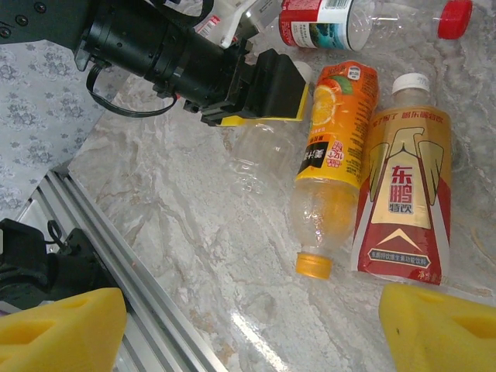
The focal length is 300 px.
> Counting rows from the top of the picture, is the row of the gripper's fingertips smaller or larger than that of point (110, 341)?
smaller
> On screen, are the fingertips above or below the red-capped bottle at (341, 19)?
below
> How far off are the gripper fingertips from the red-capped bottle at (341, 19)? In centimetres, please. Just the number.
31.9
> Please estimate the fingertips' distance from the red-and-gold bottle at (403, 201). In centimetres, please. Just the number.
16.6
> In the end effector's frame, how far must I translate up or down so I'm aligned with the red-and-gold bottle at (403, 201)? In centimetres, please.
3.0 down
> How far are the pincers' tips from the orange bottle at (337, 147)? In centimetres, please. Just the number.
20.0
